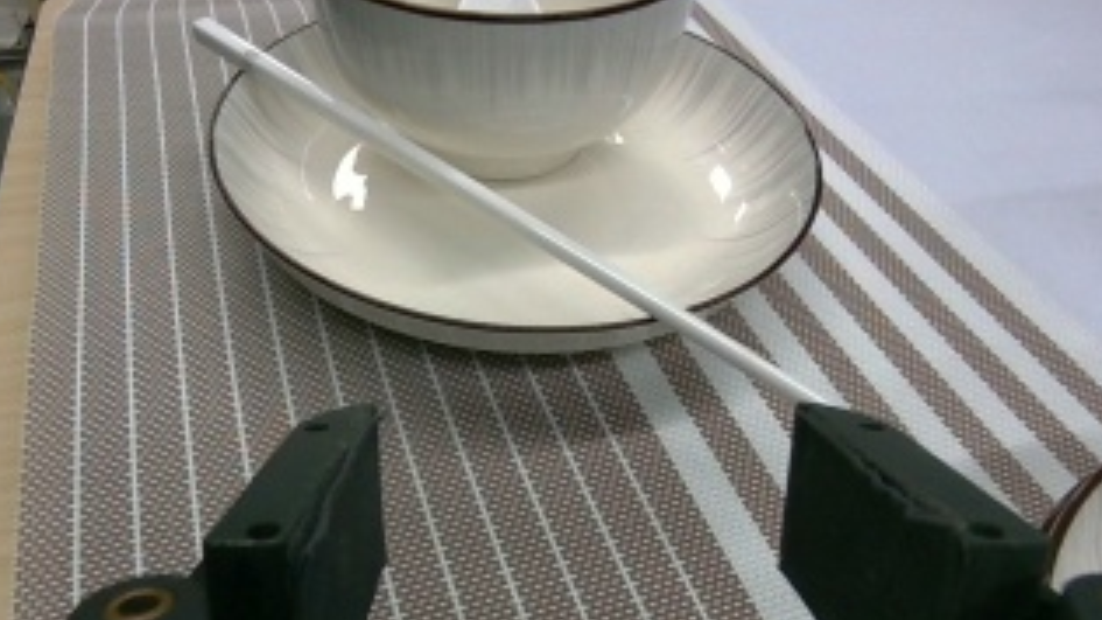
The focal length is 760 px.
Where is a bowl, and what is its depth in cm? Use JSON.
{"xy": [502, 71], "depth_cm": 19.2}
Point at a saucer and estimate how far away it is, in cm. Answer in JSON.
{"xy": [694, 194], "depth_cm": 25.4}
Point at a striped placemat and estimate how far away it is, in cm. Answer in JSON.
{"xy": [484, 509], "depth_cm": 18.2}
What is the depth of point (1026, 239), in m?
0.27
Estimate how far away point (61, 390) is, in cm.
19.8
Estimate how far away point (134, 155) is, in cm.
26.6
